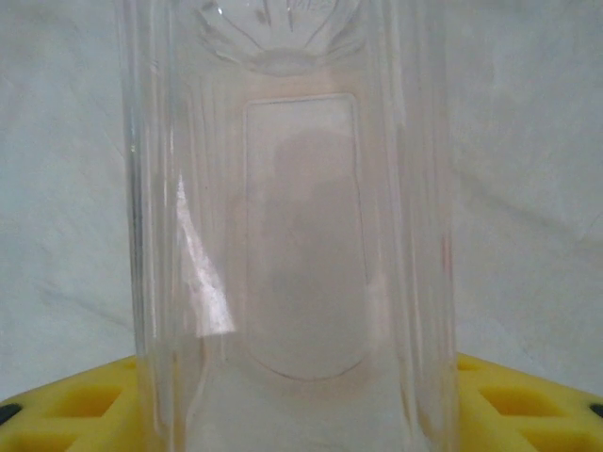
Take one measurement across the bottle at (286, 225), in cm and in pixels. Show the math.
Actual size: about 21.4 cm
Edge pixels: (131, 231), (447, 219)
Size in pixels = sqrt((447 - 131)^2 + (231 - 219)^2) = 316 px
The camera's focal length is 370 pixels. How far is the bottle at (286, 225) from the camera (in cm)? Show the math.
Depth = focal length * actual size / size in pixels = 370 * 21.4 / 316 = 25.1 cm
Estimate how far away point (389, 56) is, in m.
0.264
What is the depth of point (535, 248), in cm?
22.1
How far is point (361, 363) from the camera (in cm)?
21.8
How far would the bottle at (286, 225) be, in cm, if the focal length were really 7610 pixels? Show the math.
Depth = focal length * actual size / size in pixels = 7610 * 21.4 / 316 = 515.4 cm
